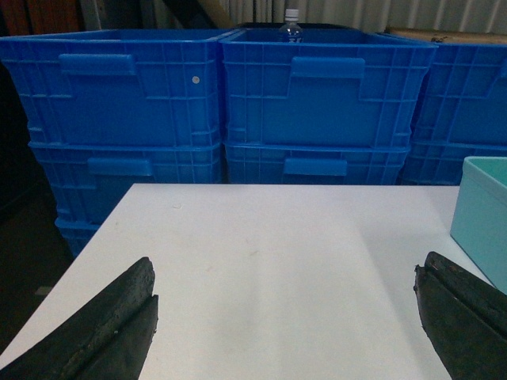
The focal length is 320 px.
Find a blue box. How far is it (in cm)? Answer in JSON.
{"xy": [482, 214], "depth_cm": 34.5}
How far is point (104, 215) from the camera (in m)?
0.57
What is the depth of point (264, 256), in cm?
38.1
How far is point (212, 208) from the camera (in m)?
0.47
